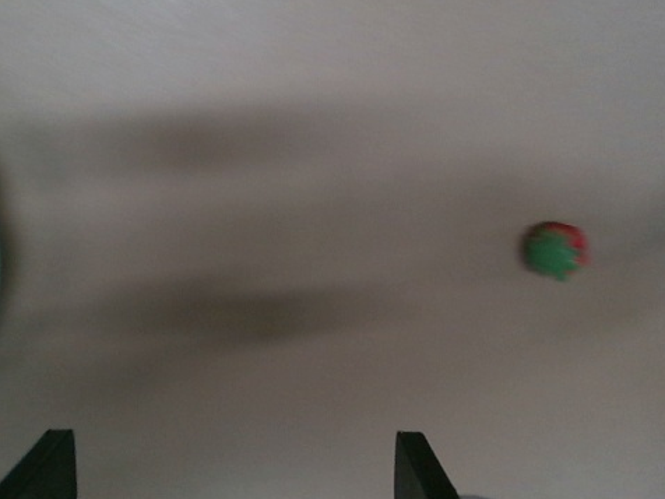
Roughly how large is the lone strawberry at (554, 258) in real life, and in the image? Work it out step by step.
True size ≈ 3.2 cm
Endpoints: (554, 222), (554, 278)
Size in pixels = 278 − 222 = 56 px
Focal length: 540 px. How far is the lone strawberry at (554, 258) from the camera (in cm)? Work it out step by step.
Depth = focal length × true size / size in pixels = 540 × 3.2 / 56 = 30.9 cm
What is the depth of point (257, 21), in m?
0.259
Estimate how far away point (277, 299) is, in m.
0.304
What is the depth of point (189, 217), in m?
0.282
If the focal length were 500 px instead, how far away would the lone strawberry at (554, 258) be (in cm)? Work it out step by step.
Depth = focal length × true size / size in pixels = 500 × 3.2 / 56 = 28.6 cm
